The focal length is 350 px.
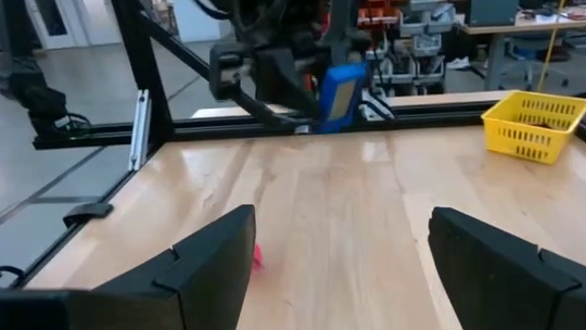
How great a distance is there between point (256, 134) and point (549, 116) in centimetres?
50.6

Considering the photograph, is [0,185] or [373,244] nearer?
[373,244]

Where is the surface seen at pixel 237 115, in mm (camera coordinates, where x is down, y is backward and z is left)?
(-103, -731, 116)

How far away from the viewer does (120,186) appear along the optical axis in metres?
0.56

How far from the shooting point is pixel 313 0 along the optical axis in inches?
12.65

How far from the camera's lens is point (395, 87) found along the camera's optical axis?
2.25 meters

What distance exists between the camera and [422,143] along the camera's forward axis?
1.881ft

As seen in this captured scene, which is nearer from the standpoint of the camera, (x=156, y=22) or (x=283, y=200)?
(x=283, y=200)

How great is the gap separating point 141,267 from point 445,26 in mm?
2242

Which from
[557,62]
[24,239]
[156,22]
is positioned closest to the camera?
[156,22]

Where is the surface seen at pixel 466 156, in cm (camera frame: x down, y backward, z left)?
(-1.2, -52.1, -26.4)

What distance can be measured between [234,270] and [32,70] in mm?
748

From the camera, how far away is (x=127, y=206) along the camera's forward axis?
1.645ft

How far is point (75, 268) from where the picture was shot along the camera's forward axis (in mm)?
399

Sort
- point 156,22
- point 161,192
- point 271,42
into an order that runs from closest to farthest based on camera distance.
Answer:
1. point 271,42
2. point 161,192
3. point 156,22

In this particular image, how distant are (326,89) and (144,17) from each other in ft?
1.40

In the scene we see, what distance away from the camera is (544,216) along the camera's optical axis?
0.38 meters

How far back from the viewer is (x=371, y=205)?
1.439 feet

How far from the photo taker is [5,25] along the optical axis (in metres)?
0.60

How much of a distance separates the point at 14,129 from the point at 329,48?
433.0 centimetres

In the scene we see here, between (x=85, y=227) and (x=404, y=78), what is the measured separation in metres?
2.08

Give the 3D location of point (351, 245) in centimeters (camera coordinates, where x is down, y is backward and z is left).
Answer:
(8.8, -37.9, -6.3)

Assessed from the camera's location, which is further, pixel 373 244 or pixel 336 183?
pixel 336 183
